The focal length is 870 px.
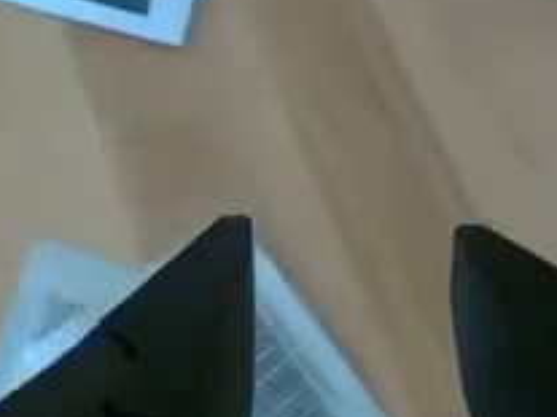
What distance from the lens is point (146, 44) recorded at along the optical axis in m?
0.21

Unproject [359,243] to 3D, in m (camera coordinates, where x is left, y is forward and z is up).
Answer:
(-0.018, 0.201, -0.008)

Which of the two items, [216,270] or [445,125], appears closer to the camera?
[216,270]

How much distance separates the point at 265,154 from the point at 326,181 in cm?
1.6

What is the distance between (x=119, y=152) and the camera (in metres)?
0.20

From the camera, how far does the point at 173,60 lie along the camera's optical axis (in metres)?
0.21

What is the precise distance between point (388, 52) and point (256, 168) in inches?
1.85

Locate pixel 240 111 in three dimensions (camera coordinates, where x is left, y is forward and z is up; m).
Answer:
(0.009, 0.207, 0.023)

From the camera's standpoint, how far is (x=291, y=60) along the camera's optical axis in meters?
0.21

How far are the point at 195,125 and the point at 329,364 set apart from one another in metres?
0.06

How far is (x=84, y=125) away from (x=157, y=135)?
0.02 m

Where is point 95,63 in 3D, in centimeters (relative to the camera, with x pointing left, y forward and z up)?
(4.4, 20.5, 3.5)

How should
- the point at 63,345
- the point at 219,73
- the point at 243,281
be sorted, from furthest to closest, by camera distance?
the point at 219,73 → the point at 63,345 → the point at 243,281

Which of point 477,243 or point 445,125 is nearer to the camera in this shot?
point 477,243

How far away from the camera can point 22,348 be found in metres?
0.18

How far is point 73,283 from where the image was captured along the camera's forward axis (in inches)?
7.42

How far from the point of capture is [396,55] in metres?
0.22

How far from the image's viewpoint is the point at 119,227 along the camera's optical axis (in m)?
0.19

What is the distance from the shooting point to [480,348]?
9.6 cm

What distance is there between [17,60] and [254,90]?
0.06m

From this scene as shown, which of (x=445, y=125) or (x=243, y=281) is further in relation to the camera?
(x=445, y=125)

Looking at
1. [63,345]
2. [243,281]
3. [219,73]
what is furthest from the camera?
[219,73]

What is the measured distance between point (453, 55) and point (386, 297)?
66mm
